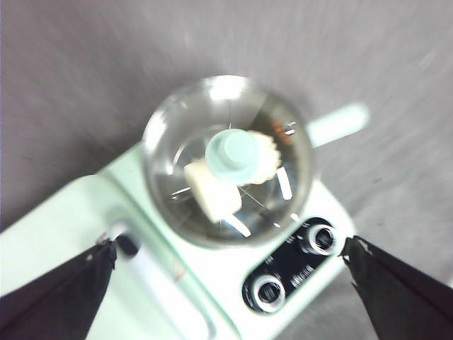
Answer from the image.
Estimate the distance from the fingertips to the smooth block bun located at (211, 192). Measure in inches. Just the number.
6.6
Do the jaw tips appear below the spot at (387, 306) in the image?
no
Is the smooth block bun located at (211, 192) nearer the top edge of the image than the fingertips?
yes
